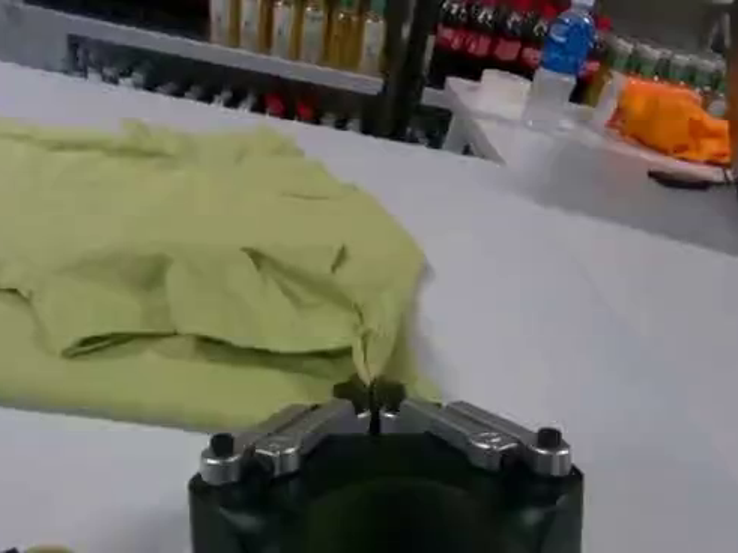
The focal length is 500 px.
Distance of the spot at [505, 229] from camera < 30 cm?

no

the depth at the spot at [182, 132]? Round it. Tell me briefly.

It's 46 cm away.

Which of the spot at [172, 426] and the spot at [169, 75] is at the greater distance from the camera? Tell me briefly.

Farther: the spot at [169, 75]

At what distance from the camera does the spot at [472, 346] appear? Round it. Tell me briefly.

I'd say 29 cm.

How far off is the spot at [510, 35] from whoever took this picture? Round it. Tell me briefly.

Around 122 cm.

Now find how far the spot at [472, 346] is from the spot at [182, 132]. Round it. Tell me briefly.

About 34 cm, straight-line.

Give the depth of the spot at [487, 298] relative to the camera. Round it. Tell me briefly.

It's about 33 cm away.

